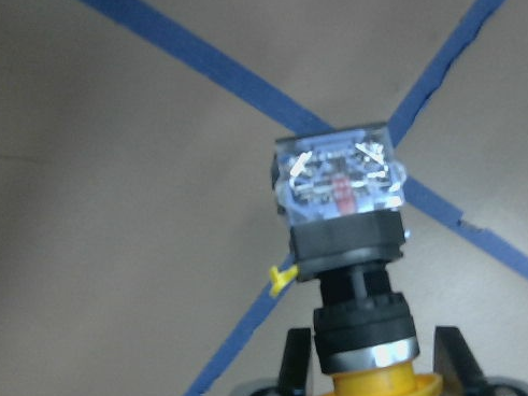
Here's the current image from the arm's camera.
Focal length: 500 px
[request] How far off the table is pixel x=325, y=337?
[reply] 8.1 cm
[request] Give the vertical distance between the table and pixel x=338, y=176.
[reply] 5.7 cm
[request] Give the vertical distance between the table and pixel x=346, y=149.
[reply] 5.1 cm
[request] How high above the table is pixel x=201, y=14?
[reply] 0.0 cm
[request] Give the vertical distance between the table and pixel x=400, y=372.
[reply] 9.1 cm
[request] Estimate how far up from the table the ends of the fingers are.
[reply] 6.8 cm
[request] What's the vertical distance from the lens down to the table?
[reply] 17.9 cm
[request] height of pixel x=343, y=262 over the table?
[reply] 7.2 cm
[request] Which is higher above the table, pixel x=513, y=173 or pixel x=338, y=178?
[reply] pixel x=338, y=178
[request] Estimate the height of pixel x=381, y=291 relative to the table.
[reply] 7.5 cm
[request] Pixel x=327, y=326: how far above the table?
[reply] 8.0 cm
